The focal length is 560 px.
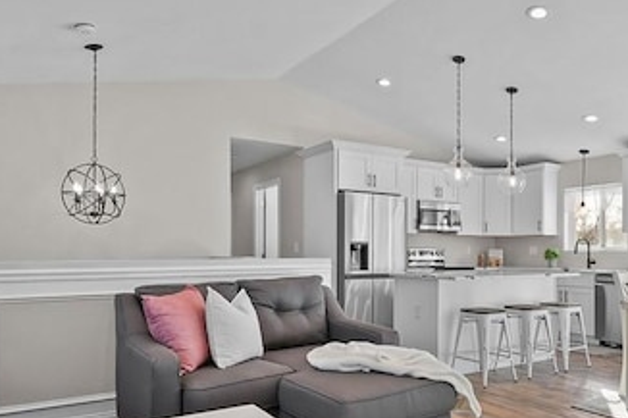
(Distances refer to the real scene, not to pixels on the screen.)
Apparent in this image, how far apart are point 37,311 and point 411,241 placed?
4.80 m

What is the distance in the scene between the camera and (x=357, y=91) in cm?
642

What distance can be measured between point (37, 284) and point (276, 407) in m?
1.67

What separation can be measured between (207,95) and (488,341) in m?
3.76

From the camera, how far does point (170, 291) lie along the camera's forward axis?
346 centimetres

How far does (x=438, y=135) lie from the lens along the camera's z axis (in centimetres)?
717

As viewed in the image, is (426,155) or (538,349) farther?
(426,155)

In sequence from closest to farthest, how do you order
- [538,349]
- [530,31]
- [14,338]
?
[14,338]
[530,31]
[538,349]

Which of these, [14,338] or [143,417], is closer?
[143,417]

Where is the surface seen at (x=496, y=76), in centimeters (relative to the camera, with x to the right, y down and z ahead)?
(176, -126, 535)

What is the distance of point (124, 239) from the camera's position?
5.49m

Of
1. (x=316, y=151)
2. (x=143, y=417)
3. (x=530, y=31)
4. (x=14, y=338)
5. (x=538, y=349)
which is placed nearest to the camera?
(x=143, y=417)

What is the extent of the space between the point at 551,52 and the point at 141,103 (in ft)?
12.5

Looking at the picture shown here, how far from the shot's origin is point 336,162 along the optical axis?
6257mm

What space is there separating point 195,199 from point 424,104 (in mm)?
2731

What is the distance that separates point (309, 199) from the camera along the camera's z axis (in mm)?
6678

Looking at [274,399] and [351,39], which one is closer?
[274,399]

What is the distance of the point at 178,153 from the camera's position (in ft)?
19.1

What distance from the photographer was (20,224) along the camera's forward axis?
16.7ft

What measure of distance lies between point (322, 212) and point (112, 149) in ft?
7.43

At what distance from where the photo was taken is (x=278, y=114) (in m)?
6.47

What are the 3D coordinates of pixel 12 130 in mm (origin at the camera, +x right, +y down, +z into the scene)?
(-2560, -658, 5125)

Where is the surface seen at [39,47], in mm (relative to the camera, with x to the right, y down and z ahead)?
(-1941, -1142, 4302)
